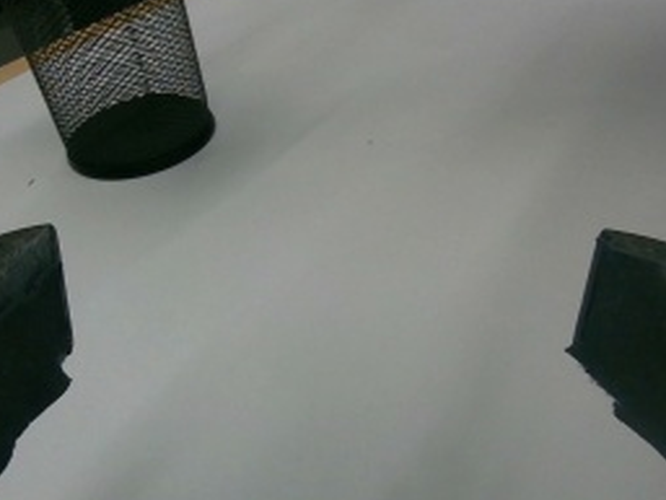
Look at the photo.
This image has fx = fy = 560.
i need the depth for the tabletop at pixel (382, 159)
Somewhere near 27.4 cm.

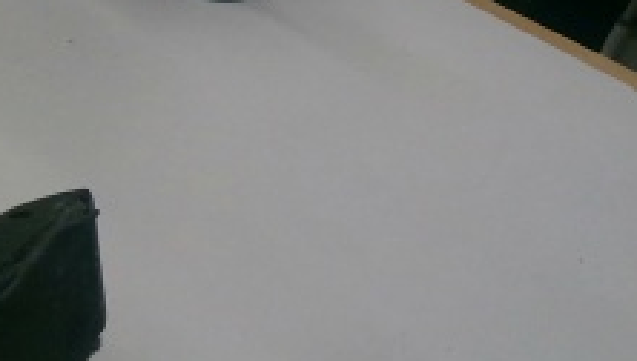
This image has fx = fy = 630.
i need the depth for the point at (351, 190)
Somewhere near 24.1 cm.

